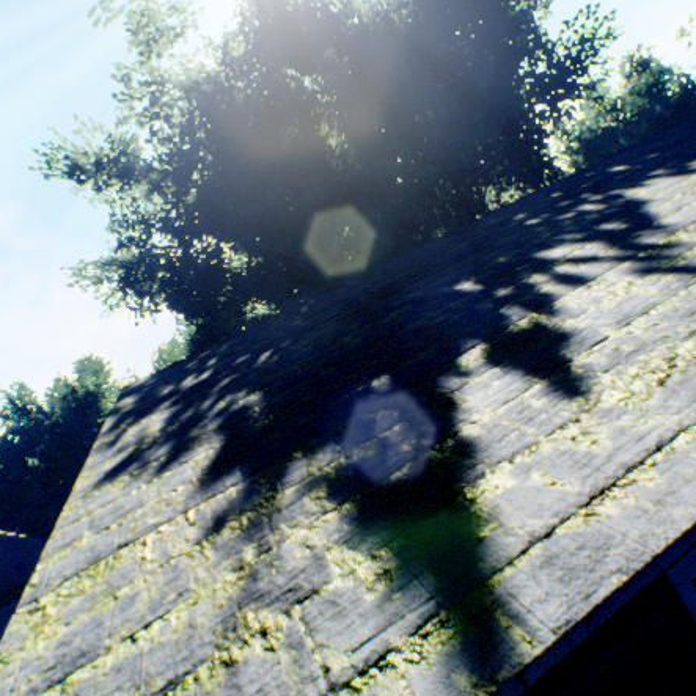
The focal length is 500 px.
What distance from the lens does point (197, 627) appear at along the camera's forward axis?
163 centimetres

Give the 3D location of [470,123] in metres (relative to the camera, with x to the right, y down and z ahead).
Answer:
(5.69, -10.41, 22.62)

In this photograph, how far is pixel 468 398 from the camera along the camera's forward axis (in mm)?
2315

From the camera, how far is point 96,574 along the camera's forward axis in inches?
88.8

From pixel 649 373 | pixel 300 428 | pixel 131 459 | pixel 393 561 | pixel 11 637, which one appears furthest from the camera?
pixel 131 459

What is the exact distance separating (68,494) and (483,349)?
219 feet

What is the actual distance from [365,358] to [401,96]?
2000cm

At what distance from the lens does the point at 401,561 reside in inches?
59.2

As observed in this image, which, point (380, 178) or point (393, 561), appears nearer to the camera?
point (393, 561)

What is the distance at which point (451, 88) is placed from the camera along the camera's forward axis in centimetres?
1944

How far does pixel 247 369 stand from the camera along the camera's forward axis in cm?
491

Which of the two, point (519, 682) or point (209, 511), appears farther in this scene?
point (209, 511)

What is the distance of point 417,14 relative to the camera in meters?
19.0

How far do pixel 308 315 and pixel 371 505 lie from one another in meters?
4.82

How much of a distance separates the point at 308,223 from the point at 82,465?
63.4 meters

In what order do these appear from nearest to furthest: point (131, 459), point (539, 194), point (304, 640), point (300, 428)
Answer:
point (304, 640), point (300, 428), point (131, 459), point (539, 194)

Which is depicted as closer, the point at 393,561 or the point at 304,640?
the point at 304,640

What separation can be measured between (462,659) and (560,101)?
74.9ft

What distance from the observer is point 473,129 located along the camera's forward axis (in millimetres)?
22841

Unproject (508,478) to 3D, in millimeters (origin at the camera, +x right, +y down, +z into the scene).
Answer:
(526, 423, 1650)

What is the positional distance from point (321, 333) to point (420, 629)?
12.9 feet

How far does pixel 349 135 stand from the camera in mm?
21422

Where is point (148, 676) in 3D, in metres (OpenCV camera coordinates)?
(-0.58, 0.95, 1.52)
